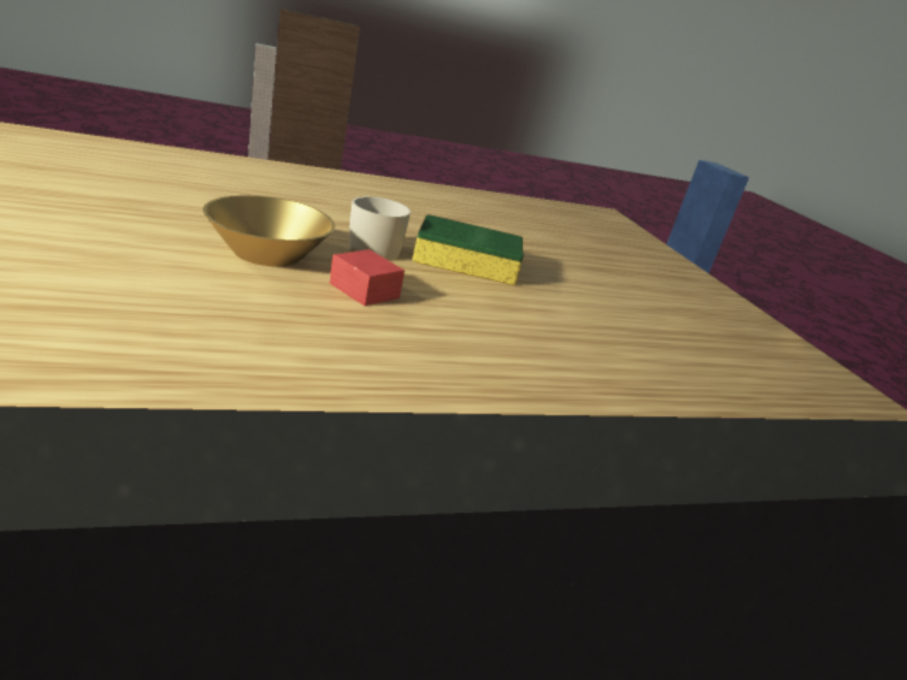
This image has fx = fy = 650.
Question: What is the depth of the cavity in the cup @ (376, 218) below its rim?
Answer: 1.5 inches.

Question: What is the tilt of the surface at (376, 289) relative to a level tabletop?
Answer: 90°.

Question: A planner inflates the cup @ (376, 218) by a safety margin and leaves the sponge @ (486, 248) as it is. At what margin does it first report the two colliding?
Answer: 0.4 inches.

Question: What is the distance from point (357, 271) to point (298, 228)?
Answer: 4.6 inches.

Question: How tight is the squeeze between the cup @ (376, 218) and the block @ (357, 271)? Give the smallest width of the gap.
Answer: 1.7 inches.

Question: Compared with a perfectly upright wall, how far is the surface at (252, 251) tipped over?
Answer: 38°.

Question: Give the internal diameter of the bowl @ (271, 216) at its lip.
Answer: 4.1 inches.

